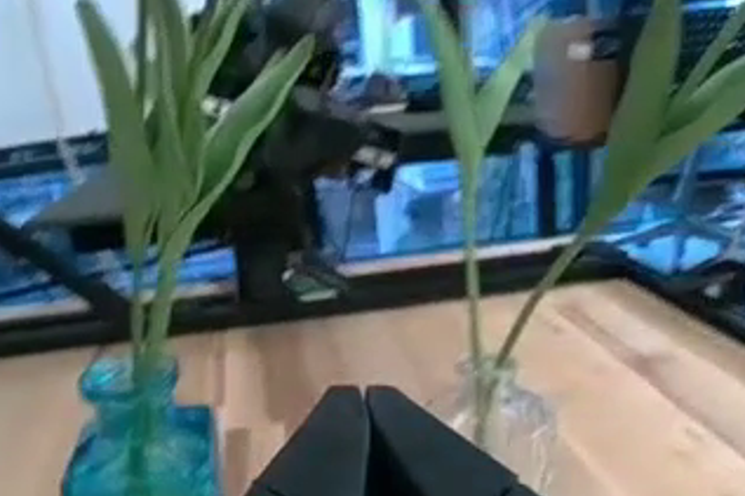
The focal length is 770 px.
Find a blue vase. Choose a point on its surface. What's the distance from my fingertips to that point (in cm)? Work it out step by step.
Where the fingertips would meet: at (371, 419), depth ≈ 10.9 cm
Blue vase: at (139, 487), depth ≈ 32.7 cm
Forward = object depth − fingertip depth = 32.7 − 10.9 = 21.8 cm
Right of the fingertips ≈ -7.8 cm
Down from the fingertips ≈ 6.7 cm
Straight-line distance = √(forward² + right² + down²) = √(21.8² + (-7.8)² + 6.7²) = 24.1 cm
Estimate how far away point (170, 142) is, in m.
0.280
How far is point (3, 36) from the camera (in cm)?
298.7
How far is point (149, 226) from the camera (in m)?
0.305
